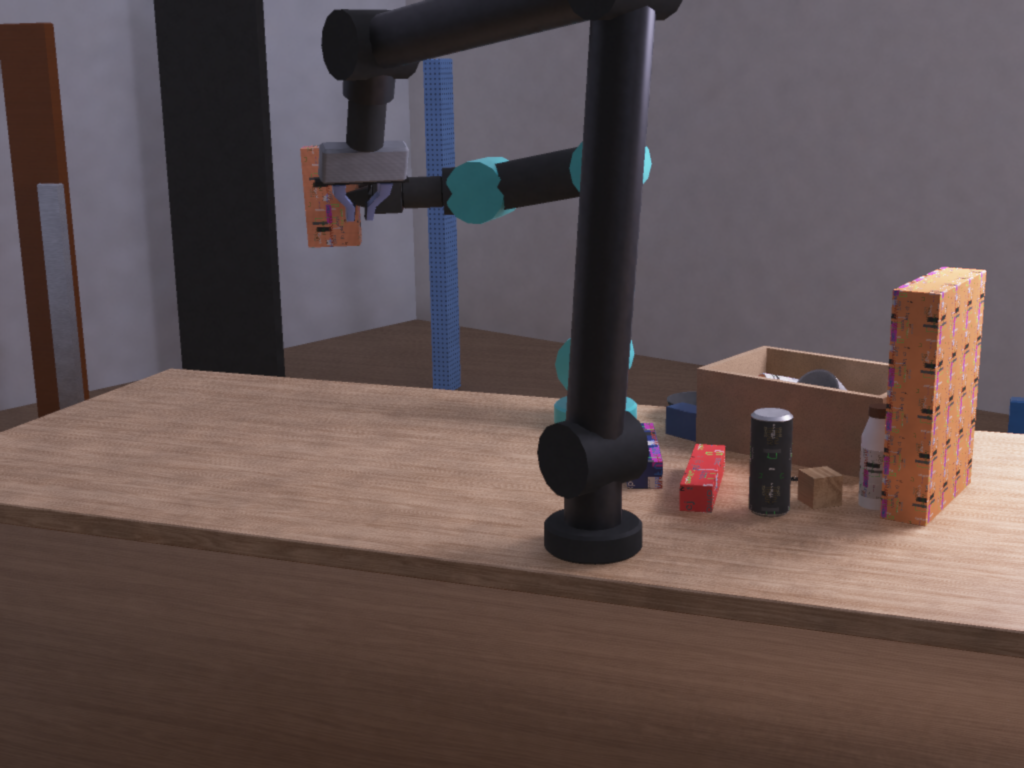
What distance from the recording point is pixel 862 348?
4704mm

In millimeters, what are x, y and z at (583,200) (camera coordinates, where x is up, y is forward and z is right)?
(204, 1455, 79)

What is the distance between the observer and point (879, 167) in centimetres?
453.0

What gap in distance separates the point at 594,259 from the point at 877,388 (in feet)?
2.40

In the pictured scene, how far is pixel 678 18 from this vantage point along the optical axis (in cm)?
494.0

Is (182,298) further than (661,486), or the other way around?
(182,298)

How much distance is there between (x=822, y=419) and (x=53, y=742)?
1.49m

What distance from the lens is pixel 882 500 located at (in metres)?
1.67

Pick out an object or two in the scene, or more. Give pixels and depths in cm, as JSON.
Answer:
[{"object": "can", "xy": [770, 462], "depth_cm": 166.7}]

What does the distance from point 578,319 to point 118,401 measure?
3.745 feet

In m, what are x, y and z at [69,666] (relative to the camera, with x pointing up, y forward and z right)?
(-0.575, 2.661, -0.900)

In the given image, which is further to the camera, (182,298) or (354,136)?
(182,298)

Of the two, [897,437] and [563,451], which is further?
[897,437]

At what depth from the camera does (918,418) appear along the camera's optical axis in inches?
63.85

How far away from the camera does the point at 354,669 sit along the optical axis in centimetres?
262.8

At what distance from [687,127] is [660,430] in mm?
3131

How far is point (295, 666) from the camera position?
8.678ft

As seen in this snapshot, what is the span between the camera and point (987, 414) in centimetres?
440.3
